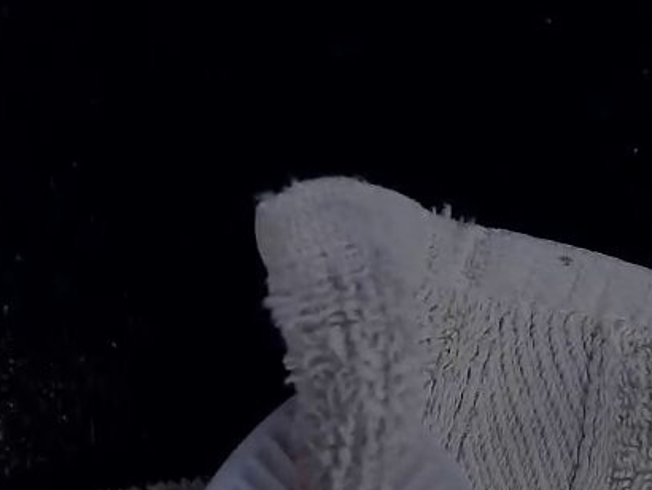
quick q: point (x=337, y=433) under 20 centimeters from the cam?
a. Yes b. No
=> a.
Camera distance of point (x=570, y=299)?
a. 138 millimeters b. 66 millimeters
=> a.
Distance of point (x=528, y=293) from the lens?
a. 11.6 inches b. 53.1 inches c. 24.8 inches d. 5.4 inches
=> d.
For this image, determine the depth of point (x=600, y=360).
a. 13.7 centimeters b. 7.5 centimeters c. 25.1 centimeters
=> a.
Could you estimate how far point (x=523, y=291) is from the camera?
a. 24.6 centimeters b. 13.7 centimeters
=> b.
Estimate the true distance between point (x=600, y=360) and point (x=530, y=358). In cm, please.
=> 1.3 centimeters
